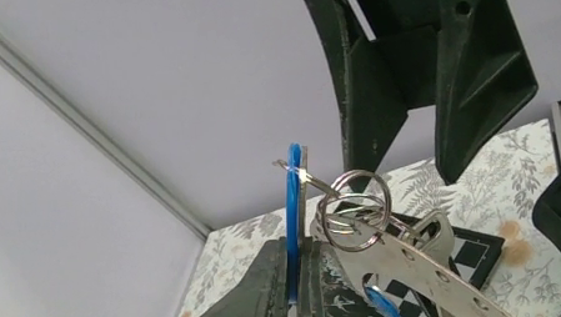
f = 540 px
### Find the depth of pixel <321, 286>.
10 cm

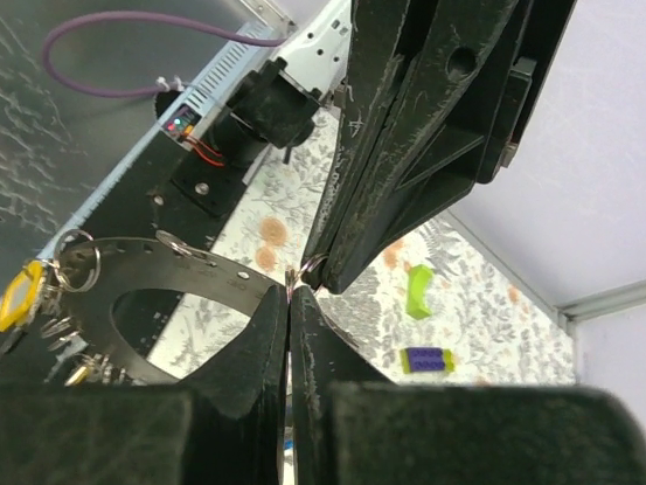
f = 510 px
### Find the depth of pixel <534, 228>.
97 cm

